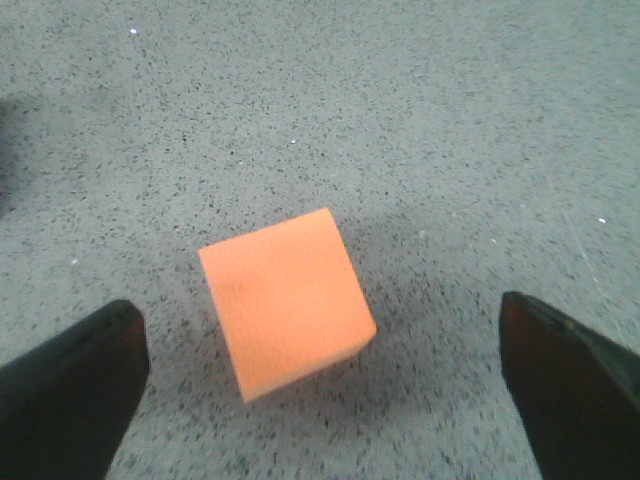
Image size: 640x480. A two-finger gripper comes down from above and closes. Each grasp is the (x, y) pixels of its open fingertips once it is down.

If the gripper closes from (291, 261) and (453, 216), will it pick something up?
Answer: No

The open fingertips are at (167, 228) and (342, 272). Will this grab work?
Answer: No

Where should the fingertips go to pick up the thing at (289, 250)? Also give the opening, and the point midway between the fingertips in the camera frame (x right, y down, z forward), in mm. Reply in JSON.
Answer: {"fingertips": [[197, 344], [364, 284]], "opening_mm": 81, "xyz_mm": [-16, 43, 224]}

